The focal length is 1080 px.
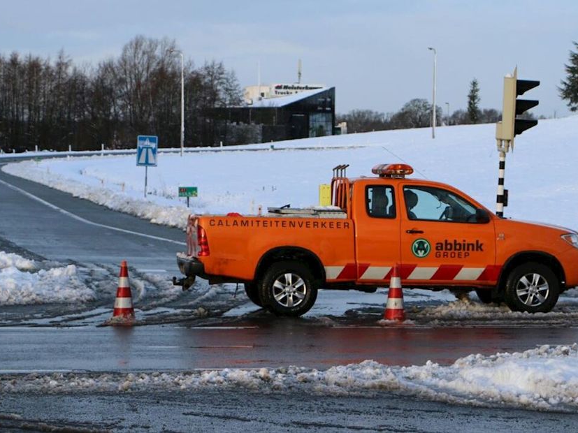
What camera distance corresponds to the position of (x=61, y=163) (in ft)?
248

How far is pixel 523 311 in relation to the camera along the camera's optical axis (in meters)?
14.5

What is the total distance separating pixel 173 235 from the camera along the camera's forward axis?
90.8 ft

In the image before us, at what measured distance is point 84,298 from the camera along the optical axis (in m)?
15.4

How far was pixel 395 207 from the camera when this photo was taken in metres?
14.4

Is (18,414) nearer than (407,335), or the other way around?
(18,414)

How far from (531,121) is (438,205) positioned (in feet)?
16.0

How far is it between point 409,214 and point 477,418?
6.89 m

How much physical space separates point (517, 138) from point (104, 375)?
208ft

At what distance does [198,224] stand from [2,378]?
531 centimetres

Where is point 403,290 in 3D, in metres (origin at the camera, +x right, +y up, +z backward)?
(1.82, -1.17, -17.23)

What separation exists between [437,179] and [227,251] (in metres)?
38.8

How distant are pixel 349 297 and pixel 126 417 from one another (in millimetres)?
9326

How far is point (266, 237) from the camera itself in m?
13.9

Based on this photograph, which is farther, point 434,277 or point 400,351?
point 434,277

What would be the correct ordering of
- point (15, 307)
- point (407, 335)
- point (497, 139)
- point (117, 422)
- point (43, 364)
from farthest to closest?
point (497, 139) > point (15, 307) > point (407, 335) > point (43, 364) > point (117, 422)

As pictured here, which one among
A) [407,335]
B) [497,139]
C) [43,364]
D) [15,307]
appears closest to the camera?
[43,364]

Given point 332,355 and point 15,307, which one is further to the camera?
point 15,307

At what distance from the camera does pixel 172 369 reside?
9.59m

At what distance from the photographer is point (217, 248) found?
1384 cm

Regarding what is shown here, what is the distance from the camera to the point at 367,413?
7780 millimetres

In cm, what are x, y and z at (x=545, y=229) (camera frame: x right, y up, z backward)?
(348, -18, -1465)

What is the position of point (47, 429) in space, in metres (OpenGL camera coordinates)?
(-1.59, -1.40, -7.16)
